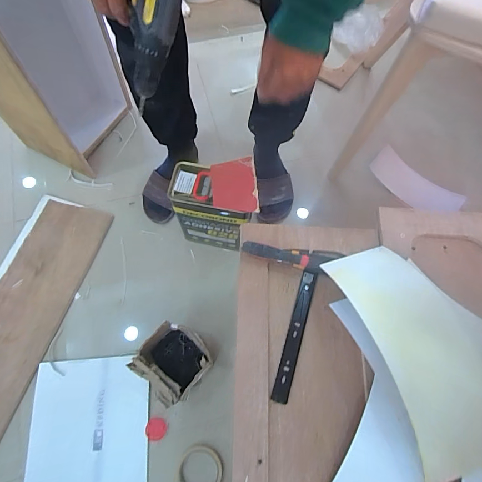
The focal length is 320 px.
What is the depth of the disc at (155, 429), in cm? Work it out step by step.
Endpoints: (156, 416), (156, 441)
Physical span ≈ 5.2 cm
Span in pixels = 441 - 416 = 25 px
Depth = focal length * physical span / span in pixels = 320 * 5.2 / 25 = 66.6 cm
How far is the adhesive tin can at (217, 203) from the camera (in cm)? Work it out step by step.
Endpoints: (233, 160), (233, 250)
Physical span ≈ 20.4 cm
Span in pixels = 250 - 160 = 90 px
Depth = focal length * physical span / span in pixels = 320 * 20.4 / 90 = 72.5 cm
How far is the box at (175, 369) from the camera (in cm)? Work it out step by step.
Endpoints: (201, 337), (152, 389)
Physical span ≈ 15.3 cm
Span in pixels = sqrt((201 - 152)^2 + (389 - 337)^2) = 71 px
Depth = focal length * physical span / span in pixels = 320 * 15.3 / 71 = 69.0 cm
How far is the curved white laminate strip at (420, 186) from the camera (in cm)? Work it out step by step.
Endpoints: (377, 156), (459, 210)
Physical span ≈ 27.4 cm
Span in pixels = sqrt((459 - 377)^2 + (210 - 156)^2) = 98 px
Depth = focal length * physical span / span in pixels = 320 * 27.4 / 98 = 89.5 cm
